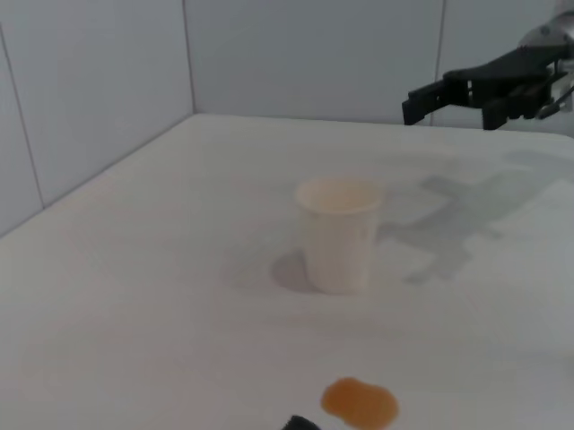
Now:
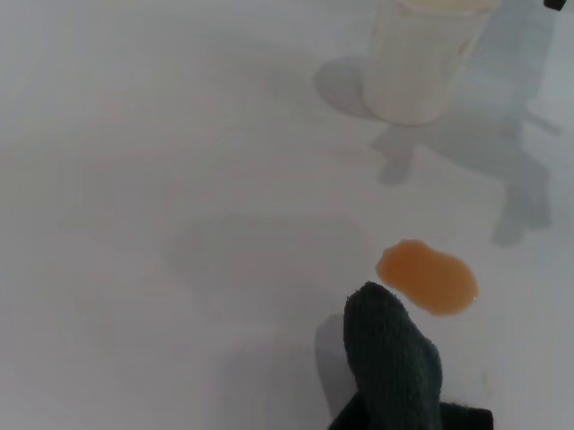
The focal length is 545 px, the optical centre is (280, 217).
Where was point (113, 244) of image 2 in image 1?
[114, 404]
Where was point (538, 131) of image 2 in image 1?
[448, 287]
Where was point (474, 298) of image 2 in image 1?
[396, 416]
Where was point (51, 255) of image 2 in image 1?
[68, 417]
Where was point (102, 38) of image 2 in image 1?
[112, 260]
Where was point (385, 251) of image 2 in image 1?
[325, 388]
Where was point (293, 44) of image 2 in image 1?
[257, 246]
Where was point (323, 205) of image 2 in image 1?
[277, 359]
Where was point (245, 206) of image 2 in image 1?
[216, 366]
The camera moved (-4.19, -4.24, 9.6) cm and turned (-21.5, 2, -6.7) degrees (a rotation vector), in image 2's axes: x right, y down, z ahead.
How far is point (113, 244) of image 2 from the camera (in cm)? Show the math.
In image 1: (114, 404)
Lens distortion: small
Without the rotation = (114, 404) rotated by (21.5, -2, 6.7) degrees = (93, 173)
Disparity in y = 173 − 244 = -71 px
Pixels from centre = 173 − 217 = -44 px
Depth = (focal length × move down − pixels from centre × move ahead) / disparity = (545 × (-4.24) − (-44) × 9.6) / (-71) = (-2310.8 − (-422.4)) / (-71) = -1888.4 / (-71) = 26.6 cm
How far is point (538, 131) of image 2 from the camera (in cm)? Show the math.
In image 1: (448, 287)
Lens distortion: small
Without the rotation = (448, 287) rotated by (21.5, -2, 6.7) degrees = (433, 99)
Disparity in x = 433 − 538 = -105 px
Pixels from centre = 433 − 280 = 153 px
Depth = (focal length × move right − pixels from centre × move ahead) / disparity = (545 × (-4.19) − 153 × 9.6) / (-105) = (-2283.55 − 1468.8) / (-105) = -3752.35 / (-105) = 35.7 cm
